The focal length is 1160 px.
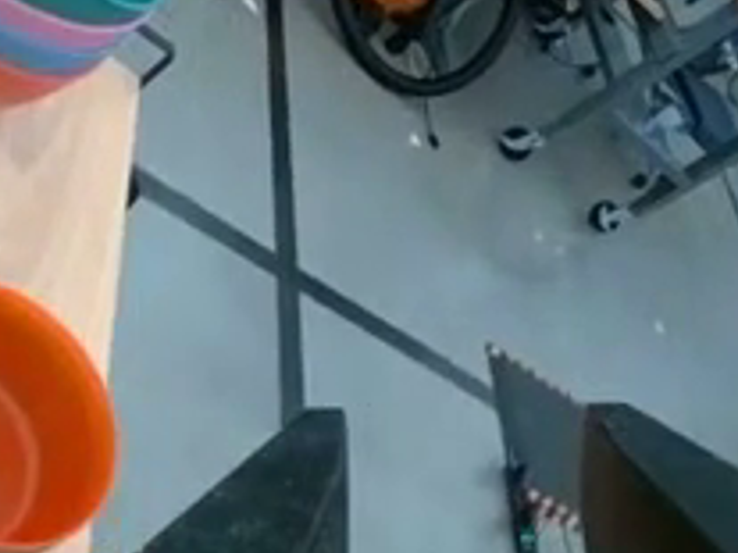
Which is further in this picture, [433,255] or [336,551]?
[433,255]

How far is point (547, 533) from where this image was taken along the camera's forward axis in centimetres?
281.8

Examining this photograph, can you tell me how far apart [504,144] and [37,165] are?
10.635 ft

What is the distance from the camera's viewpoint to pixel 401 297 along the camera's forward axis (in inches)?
113.49

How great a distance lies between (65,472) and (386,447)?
2.036 metres

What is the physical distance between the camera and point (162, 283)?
2225 mm

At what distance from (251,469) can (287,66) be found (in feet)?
9.903

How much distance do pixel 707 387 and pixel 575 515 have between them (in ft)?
4.509

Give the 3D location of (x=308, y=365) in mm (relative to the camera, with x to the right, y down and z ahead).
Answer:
(-129, 187, 2441)

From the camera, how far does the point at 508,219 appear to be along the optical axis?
358.7 cm

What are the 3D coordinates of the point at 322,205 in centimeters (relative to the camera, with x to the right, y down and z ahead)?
(-11.4, -17.5, 282.3)

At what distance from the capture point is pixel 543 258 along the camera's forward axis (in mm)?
3637

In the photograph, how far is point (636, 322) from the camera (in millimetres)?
3966

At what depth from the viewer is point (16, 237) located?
60.5cm

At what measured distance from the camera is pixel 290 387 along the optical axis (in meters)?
2.362

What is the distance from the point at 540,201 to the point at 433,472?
1.497 m

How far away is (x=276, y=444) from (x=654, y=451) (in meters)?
0.031

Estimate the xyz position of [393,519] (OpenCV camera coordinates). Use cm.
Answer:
(5.0, 50.0, 240.3)

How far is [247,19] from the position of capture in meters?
3.014
